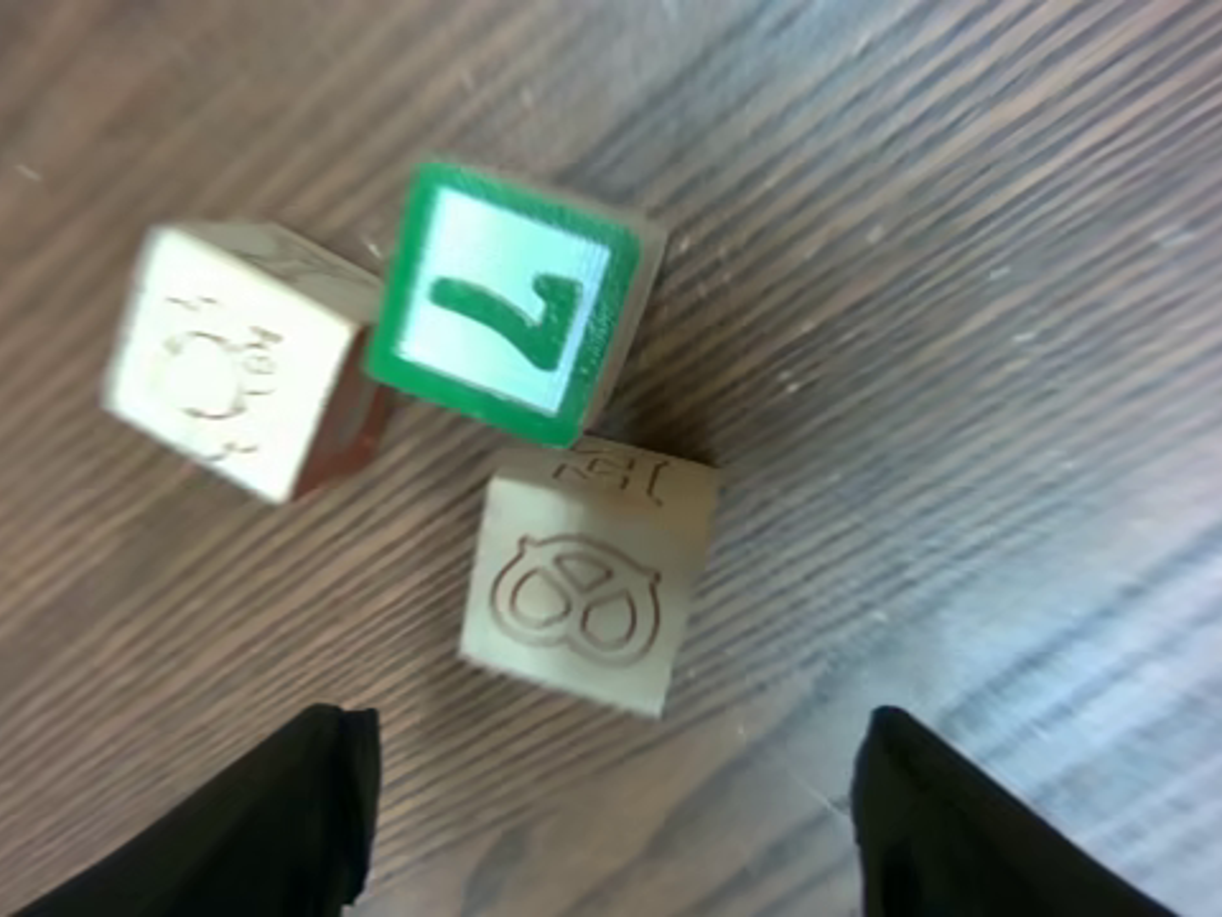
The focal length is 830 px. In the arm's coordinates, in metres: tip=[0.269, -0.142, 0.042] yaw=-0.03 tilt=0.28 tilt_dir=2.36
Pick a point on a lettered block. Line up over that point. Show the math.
Lettered block: pixel (240, 383)
Spot straight below the gripper: (610, 667)
Error right in the picture ≈ -0.052 m
Error up in the picture ≈ 0.037 m
Picture right, in the arm's axes = (cos(yaw), sin(yaw)) = (cos(-0.03), sin(-0.03)) = (1.000, -0.030)
Picture up, in the arm's axes = (-sin(yaw), cos(yaw)) = (0.030, 1.000)
Move = error right × picture right + error up × picture up = -0.052 × (1.000, -0.030) + 0.037 × (0.030, 1.000) = (-0.051, 0.039) m
New position = tip + move = (0.269, -0.142) + (-0.051, 0.039) = (0.218, -0.103) m
Distance to move = √((-0.051)² + 0.039²) = 0.064 m
Lined up already (within 0.02 m)? 0.064 ≥ 0.02, so no
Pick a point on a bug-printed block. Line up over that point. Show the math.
Bug-printed block: pixel (596, 518)
Spot straight below the gripper: (610, 667)
Error right in the picture ≈ -0.003 m
Error up in the picture ≈ 0.022 m
Picture right, in the arm's axes = (cos(yaw), sin(yaw)) = (cos(-0.03), sin(-0.03)) = (1.000, -0.030)
Picture up, in the arm's axes = (-sin(yaw), cos(yaw)) = (0.030, 1.000)
Move = error right × picture right + error up × picture up = -0.003 × (1.000, -0.030) + 0.022 × (0.030, 1.000) = (-0.002, 0.022) m
New position = tip + move = (0.269, -0.142) + (-0.002, 0.022) = (0.267, -0.120) m
Distance to move = √((-0.002)² + 0.022²) = 0.022 m
Lined up already (within 0.02 m)? 0.022 ≥ 0.02, so no
